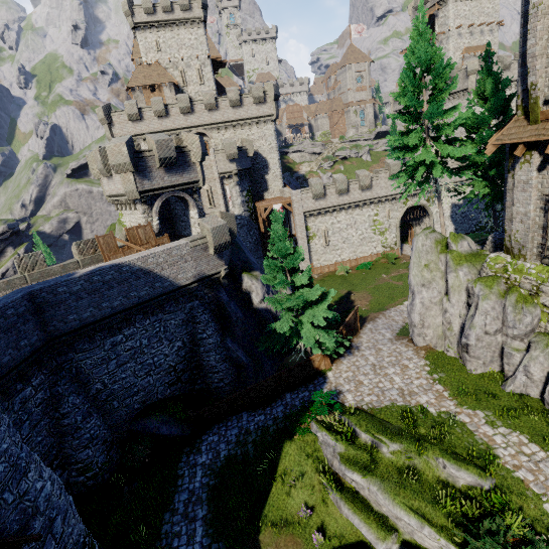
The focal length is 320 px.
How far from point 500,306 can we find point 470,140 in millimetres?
12806

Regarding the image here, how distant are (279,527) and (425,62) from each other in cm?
2419

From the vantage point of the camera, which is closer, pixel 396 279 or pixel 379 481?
pixel 379 481

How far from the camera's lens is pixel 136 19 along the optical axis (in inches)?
1693

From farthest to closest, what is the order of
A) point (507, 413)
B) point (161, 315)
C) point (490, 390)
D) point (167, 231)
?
point (167, 231) → point (161, 315) → point (490, 390) → point (507, 413)

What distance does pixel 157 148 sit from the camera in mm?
20974

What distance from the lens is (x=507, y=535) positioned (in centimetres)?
1001

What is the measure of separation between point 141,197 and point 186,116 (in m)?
21.5

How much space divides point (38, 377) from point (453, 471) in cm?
1800

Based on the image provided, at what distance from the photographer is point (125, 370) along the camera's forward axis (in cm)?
1880

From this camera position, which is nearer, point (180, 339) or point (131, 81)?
point (180, 339)

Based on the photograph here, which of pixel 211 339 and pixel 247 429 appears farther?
pixel 211 339

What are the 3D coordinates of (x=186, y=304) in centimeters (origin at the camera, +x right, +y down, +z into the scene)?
(-567, 186, 2080)

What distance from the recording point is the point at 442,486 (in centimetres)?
1221

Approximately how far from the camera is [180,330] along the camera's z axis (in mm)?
20821

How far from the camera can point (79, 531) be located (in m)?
12.2

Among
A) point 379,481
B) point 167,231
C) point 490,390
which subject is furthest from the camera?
point 167,231

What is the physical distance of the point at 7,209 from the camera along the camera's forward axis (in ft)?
246

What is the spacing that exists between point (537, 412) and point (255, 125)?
1512 inches

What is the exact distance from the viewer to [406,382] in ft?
56.9

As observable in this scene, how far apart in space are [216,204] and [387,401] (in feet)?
95.5

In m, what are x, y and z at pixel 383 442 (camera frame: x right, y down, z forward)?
(4.34, 6.67, 13.45)

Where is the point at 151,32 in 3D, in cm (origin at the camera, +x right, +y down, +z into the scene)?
(-1783, -3513, 4422)
